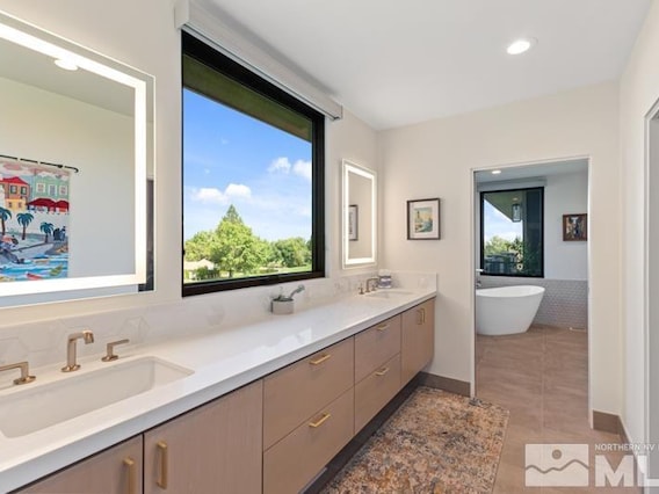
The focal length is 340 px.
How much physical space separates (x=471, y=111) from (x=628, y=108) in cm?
108

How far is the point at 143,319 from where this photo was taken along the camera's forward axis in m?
1.44

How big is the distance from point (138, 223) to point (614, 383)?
10.1 feet

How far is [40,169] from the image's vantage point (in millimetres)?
1229

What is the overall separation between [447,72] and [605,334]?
2.13 meters

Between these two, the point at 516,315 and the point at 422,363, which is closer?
the point at 422,363

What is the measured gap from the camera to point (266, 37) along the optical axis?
1.91m

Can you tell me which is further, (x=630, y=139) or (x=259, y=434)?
(x=630, y=139)

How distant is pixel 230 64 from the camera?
2.00 metres

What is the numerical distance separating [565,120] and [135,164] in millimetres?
2881

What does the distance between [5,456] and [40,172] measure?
0.95m

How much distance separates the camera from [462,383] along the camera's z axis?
292cm

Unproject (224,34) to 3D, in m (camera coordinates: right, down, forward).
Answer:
(-0.52, -1.06, 1.69)

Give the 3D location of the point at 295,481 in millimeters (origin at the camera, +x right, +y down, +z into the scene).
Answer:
(-142, 982, 1416)

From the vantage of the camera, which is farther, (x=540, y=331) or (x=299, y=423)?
(x=540, y=331)

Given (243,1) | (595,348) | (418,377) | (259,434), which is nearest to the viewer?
(259,434)

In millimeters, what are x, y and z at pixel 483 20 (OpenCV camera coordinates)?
(796, -1173, 1739)

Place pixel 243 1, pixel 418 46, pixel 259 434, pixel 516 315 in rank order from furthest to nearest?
pixel 516 315
pixel 418 46
pixel 243 1
pixel 259 434

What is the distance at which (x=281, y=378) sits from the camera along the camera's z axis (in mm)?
1336

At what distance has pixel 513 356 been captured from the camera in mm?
3809

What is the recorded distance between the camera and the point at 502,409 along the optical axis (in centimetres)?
261

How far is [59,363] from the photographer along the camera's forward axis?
1195 millimetres

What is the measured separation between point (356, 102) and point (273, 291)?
1.70 metres
